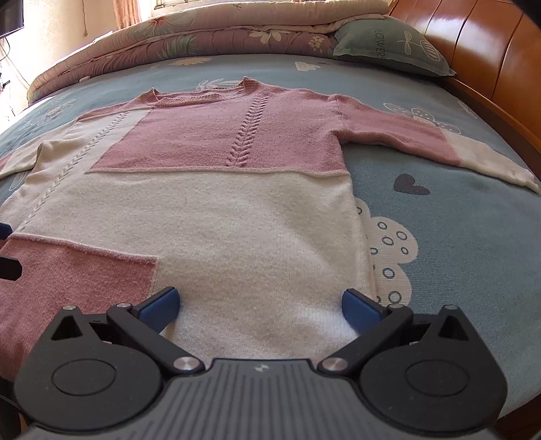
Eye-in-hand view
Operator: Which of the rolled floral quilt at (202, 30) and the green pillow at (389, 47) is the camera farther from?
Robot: rolled floral quilt
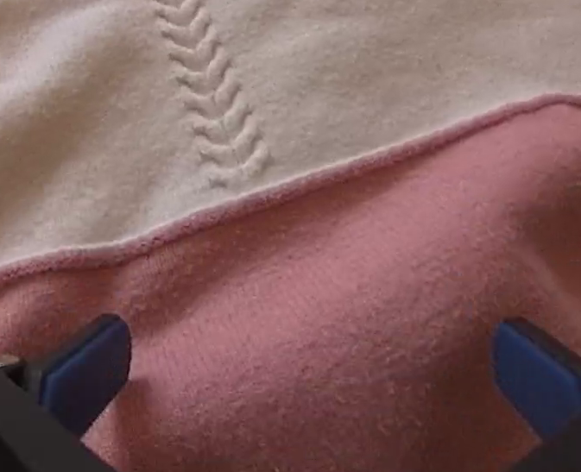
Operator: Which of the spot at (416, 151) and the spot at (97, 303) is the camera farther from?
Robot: spot at (416, 151)
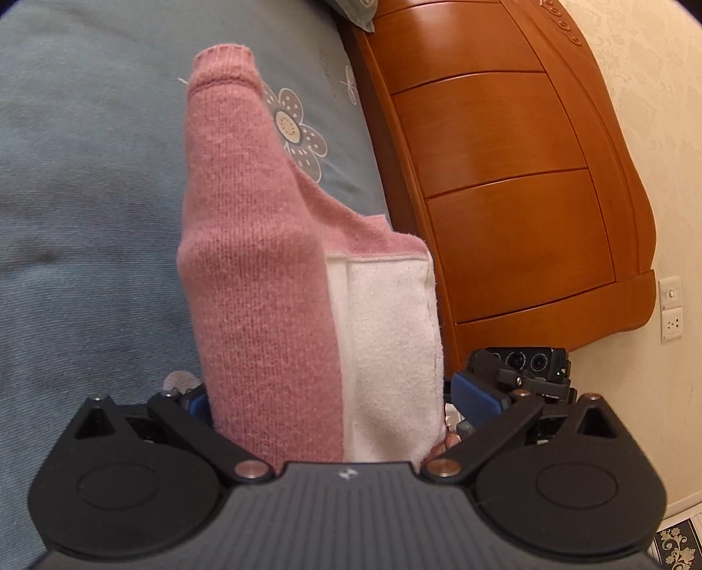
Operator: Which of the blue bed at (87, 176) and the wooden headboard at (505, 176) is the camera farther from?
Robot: wooden headboard
